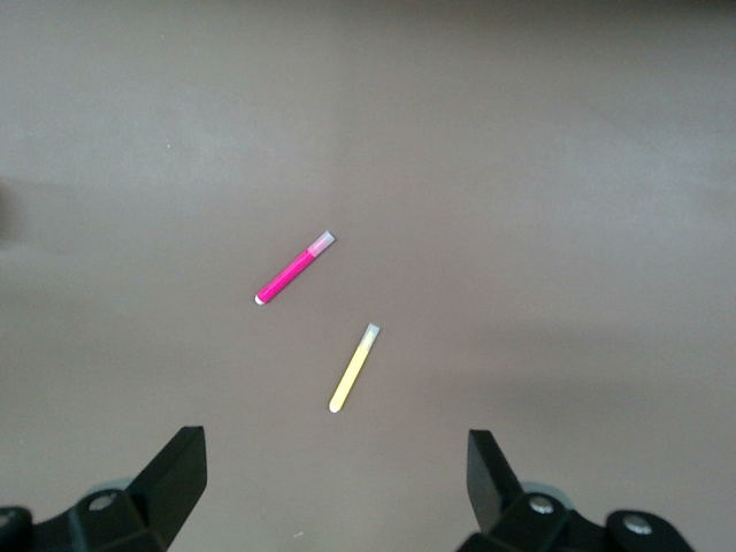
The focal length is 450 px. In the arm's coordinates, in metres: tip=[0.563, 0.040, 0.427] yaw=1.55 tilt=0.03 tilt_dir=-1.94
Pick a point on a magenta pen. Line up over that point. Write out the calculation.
Magenta pen: pixel (311, 253)
Spot straight below the gripper: (367, 287)
Gap right in the image ≈ -0.073 m
Gap up in the image ≈ 0.046 m
Image right, in the arm's axes = (cos(yaw), sin(yaw)) = (cos(1.55), sin(1.55)) = (0.021, 1.000)
Image up, in the arm's axes = (-sin(yaw), cos(yaw)) = (-1.000, 0.021)
Move = gap right · image right + gap up · image up = -0.073 · (0.021, 1.000) + 0.046 · (-1.000, 0.021) = (-0.048, -0.072) m
New position = tip + move = (0.563, 0.040) + (-0.048, -0.072) = (0.515, -0.032) m
Distance to move = √((-0.048)² + (-0.072)²) = 0.087 m
Lined up before moving (within 0.02 m)? 0.087 ≥ 0.02, so no
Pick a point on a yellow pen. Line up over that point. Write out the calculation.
Yellow pen: pixel (363, 347)
Spot straight below the gripper: (367, 287)
Gap right in the image ≈ -0.006 m
Gap up in the image ≈ -0.082 m
Image right, in the arm's axes = (cos(yaw), sin(yaw)) = (cos(1.55), sin(1.55)) = (0.021, 1.000)
Image up, in the arm's axes = (-sin(yaw), cos(yaw)) = (-1.000, 0.021)
Move = gap right · image right + gap up · image up = -0.006 · (0.021, 1.000) + (-0.082) · (-1.000, 0.021) = (0.082, -0.008) m
New position = tip + move = (0.563, 0.040) + (0.082, -0.008) = (0.645, 0.032) m
Distance to move = √(0.082² + (-0.008)²) = 0.082 m
Lined up before moving (within 0.02 m)? 0.082 ≥ 0.02, so no
